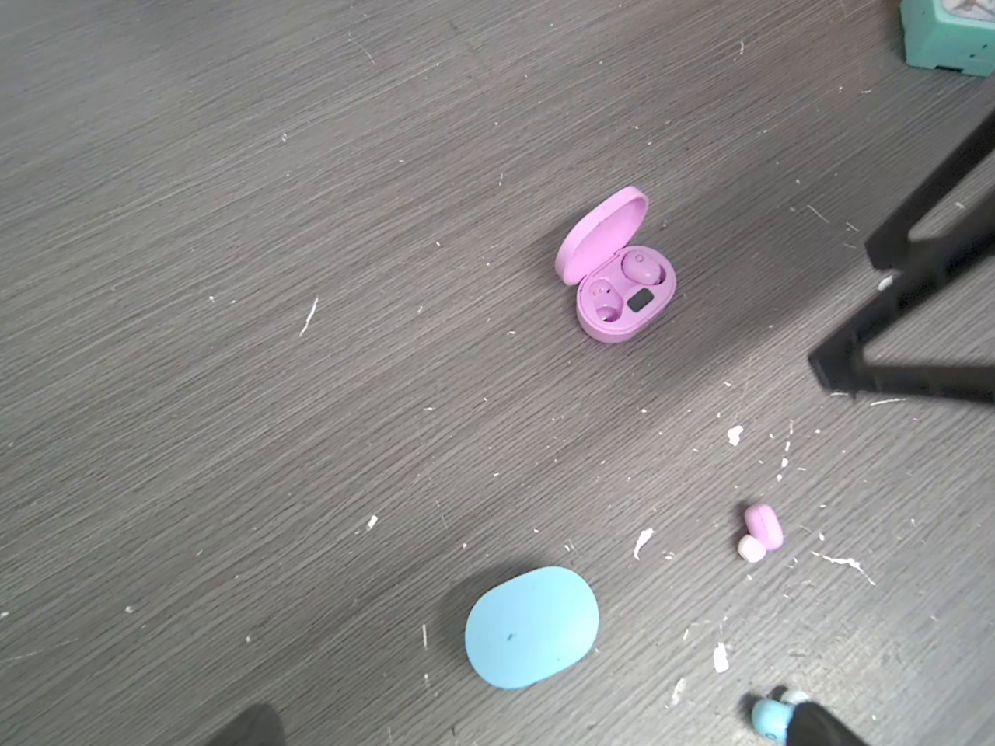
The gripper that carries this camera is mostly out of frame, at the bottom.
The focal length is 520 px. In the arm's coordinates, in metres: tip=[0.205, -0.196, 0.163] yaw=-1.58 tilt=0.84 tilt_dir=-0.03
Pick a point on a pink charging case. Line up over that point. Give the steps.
Pink charging case: at (626, 277)
Where the gripper would land: (514, 694)
Error right in the picture ≈ 0.059 m
Error up in the picture ≈ 0.193 m
Picture right, in the arm's axes = (cos(yaw), sin(yaw)) = (cos(-1.58), sin(-1.58)) = (-0.009, -1.000)
Picture up, in the arm's axes = (-sin(yaw), cos(yaw)) = (1.000, -0.009)
Move = error right × picture right + error up × picture up = 0.059 × (-0.009, -1.000) + 0.193 × (1.000, -0.009) = (0.192, -0.061) m
Target = tip + move = (0.205, -0.196) + (0.192, -0.061) = (0.397, -0.257) m
Distance to move = √(0.192² + (-0.061)²) = 0.201 m
Lined up to begin with (within 0.02 m)? 0.201 ≥ 0.02, so no
